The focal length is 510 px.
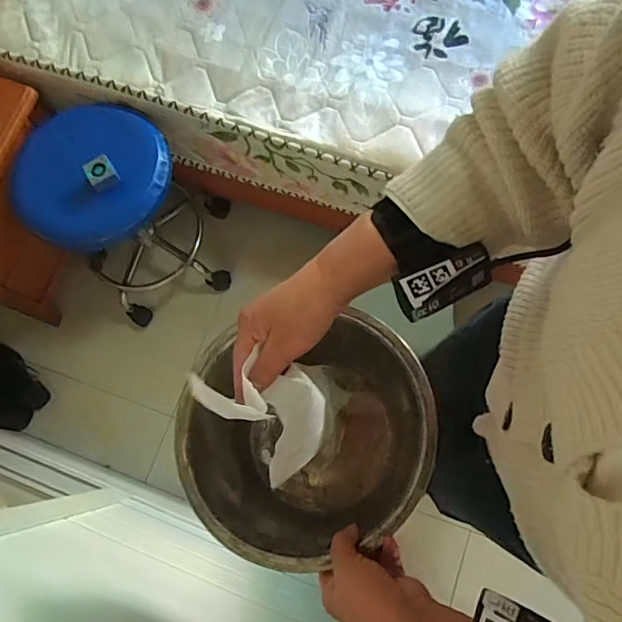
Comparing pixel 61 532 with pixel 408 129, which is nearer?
pixel 61 532

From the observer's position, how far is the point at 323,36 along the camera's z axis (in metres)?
1.07

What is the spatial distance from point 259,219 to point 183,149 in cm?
34.4

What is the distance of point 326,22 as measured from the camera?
3.550 feet

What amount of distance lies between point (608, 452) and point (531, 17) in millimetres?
1113

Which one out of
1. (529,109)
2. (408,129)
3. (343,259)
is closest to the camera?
(529,109)

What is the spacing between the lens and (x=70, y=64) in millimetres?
1040

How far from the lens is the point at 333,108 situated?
1.00 metres

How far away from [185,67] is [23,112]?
351mm

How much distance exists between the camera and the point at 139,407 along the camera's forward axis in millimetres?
1358

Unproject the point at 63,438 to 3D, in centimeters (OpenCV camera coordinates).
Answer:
(-64.8, 33.5, 132.4)

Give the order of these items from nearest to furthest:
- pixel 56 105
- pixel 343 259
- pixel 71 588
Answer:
pixel 343 259 < pixel 71 588 < pixel 56 105

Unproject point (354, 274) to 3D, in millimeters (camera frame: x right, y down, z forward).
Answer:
(33, -27, 376)

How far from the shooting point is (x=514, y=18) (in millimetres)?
1052

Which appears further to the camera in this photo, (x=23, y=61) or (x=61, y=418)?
(x=61, y=418)

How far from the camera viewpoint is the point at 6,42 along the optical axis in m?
1.07

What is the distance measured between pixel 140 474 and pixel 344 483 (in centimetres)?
89.7

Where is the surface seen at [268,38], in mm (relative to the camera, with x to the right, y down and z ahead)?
(-88, -569, 1056)

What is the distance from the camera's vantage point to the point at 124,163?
100.9 centimetres

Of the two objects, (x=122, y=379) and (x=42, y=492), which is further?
(x=122, y=379)

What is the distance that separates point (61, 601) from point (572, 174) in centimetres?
70.5

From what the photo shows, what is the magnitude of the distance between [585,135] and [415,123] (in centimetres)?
75.5

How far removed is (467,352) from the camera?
705 millimetres
